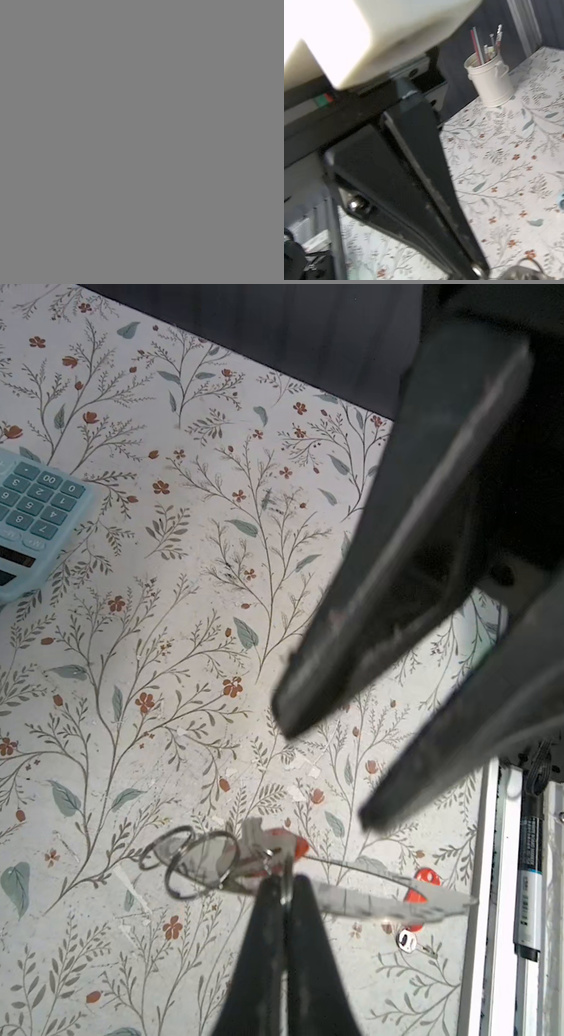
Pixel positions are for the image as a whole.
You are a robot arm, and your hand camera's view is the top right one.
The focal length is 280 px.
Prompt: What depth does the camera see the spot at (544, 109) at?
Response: 59.3 cm.

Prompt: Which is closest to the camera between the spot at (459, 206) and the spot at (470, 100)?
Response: The spot at (459, 206).

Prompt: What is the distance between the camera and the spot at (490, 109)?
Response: 71.8 cm.

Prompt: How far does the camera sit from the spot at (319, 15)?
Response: 6.0 cm.

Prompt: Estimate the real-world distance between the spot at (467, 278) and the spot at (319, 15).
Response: 10.4 cm.

